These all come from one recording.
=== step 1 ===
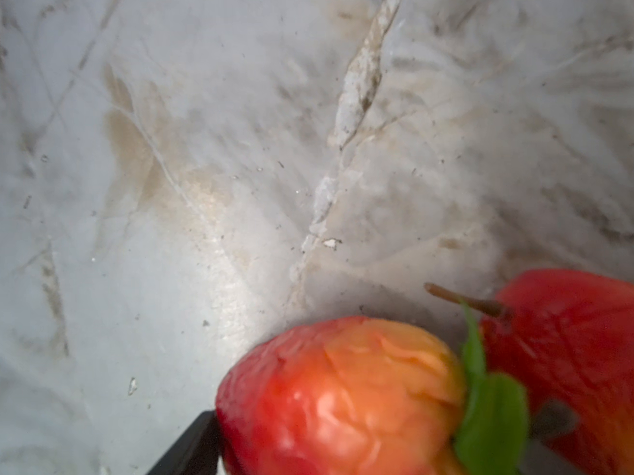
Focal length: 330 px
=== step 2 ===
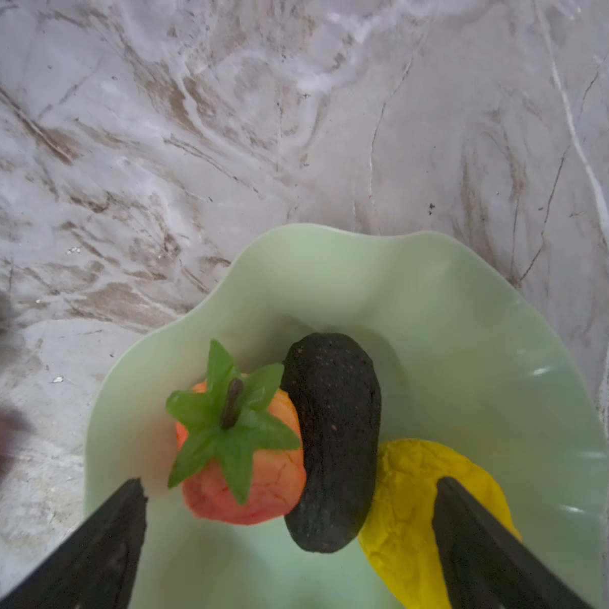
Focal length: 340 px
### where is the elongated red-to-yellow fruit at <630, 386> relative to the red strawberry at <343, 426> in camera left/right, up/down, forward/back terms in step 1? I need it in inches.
Right: 2.1 in, then up: 0.4 in, then back: 0.2 in

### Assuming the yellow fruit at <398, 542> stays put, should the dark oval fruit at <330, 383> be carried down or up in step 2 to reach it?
Down

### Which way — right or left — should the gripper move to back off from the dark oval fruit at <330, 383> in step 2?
Left

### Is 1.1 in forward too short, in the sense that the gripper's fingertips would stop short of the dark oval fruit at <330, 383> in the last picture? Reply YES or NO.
YES

